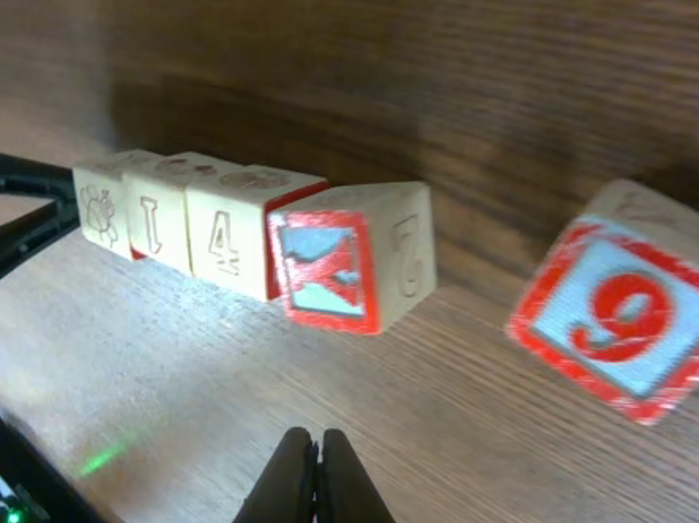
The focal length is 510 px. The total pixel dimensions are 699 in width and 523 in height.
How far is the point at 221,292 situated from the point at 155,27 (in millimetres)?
98

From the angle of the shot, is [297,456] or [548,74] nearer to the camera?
[297,456]

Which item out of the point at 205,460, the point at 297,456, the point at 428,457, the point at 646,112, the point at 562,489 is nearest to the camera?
the point at 297,456

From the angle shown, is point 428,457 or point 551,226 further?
point 428,457

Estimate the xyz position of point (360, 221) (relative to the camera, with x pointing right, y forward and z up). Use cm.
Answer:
(0.2, 11.3, 0.9)

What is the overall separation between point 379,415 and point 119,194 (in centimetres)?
11.2

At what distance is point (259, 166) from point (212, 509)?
0.635ft

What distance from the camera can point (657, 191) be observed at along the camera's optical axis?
10.7 centimetres

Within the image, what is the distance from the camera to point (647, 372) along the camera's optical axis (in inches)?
3.56

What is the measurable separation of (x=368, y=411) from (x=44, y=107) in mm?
200

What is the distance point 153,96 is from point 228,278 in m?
0.085

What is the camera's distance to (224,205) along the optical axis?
0.443 feet

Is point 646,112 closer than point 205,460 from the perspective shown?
Yes

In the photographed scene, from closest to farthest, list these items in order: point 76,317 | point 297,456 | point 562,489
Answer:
point 297,456
point 562,489
point 76,317

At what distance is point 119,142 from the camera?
0.668ft

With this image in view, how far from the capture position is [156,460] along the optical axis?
278 mm

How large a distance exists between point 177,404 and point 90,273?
80 mm

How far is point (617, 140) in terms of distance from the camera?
0.109m

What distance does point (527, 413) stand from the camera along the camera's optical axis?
0.459 feet

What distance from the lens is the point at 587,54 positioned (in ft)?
0.350

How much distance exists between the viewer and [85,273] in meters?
0.256

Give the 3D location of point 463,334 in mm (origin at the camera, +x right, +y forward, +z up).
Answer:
(31, 143, -20)

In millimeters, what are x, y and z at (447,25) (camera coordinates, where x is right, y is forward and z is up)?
(22, 120, 54)
